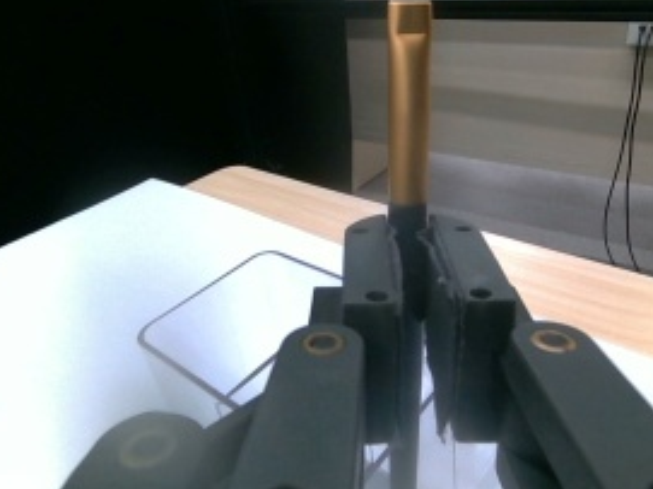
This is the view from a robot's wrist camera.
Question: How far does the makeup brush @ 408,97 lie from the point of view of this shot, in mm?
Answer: about 89 mm

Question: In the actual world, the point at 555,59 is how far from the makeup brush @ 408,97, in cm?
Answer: about 135.0 cm

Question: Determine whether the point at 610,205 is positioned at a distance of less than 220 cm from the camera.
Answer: yep

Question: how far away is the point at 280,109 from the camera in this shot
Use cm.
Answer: about 131.7 cm

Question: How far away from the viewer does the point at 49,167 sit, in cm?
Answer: about 92.9 cm

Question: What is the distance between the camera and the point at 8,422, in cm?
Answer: about 28.9 cm

